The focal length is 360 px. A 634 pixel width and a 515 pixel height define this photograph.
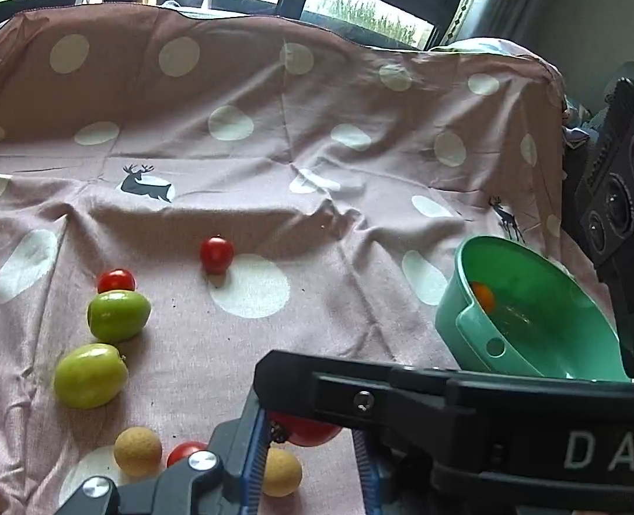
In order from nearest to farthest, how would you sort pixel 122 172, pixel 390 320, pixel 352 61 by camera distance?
pixel 390 320 < pixel 122 172 < pixel 352 61

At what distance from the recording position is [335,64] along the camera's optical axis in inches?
23.20

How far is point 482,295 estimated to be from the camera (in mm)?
295

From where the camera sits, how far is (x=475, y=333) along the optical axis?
0.20 metres

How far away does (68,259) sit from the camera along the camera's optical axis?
0.22 m

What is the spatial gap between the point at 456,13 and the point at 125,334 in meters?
1.46

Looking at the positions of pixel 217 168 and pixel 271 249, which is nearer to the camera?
pixel 271 249

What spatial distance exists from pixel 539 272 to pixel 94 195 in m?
0.44

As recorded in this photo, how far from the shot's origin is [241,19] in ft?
1.67

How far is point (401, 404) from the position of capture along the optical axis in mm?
65

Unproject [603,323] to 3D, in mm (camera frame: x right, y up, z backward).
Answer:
(290, -55, -271)

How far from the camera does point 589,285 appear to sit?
57.5 cm

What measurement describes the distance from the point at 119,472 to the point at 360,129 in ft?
1.88

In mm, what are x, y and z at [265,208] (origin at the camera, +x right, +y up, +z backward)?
(-47, 45, -322)

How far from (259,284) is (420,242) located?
197 millimetres

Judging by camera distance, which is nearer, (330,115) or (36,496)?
(36,496)

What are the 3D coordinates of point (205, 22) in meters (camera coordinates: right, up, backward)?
(-0.179, 0.396, -0.480)

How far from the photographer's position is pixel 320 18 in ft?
3.72

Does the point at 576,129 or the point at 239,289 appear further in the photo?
the point at 576,129

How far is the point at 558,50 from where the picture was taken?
38.85 inches

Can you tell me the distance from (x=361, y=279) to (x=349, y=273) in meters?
0.01

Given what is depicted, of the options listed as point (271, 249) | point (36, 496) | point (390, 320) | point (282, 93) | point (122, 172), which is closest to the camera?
point (36, 496)

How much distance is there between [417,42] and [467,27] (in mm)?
331
